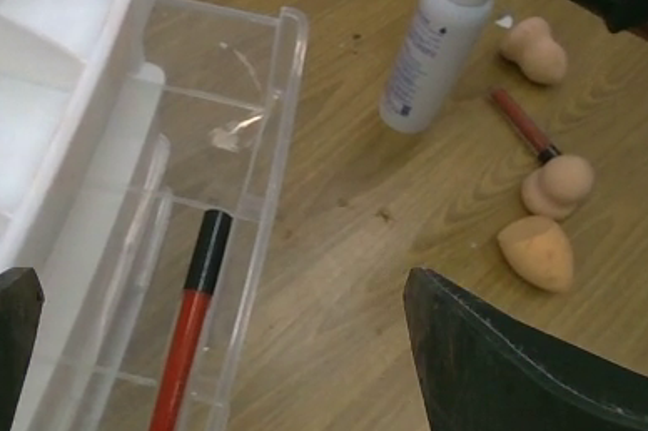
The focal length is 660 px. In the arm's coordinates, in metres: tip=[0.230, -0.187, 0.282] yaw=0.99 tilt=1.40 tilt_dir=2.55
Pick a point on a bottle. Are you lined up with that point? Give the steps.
Bottle: at (453, 14)
Going straight down, the gripper lands at: (213, 395)
Offset right in the image ≈ 0.138 m
Offset up in the image ≈ 0.234 m
Image right, in the arm's axes = (cos(yaw), sin(yaw)) = (cos(0.99), sin(0.99)) = (0.549, 0.836)
Image up, in the arm's axes = (-sin(yaw), cos(yaw)) = (-0.836, 0.549)
Move = offset right × image right + offset up × image up = 0.138 × (0.549, 0.836) + 0.234 × (-0.836, 0.549) = (-0.120, 0.244) m
Goal = tip + move = (0.230, -0.187) + (-0.120, 0.244) = (0.110, 0.057) m
Distance to move = √((-0.120)² + 0.244²) = 0.272 m
Lined up (within 0.02 m)? 0.272 ≥ 0.02, so no
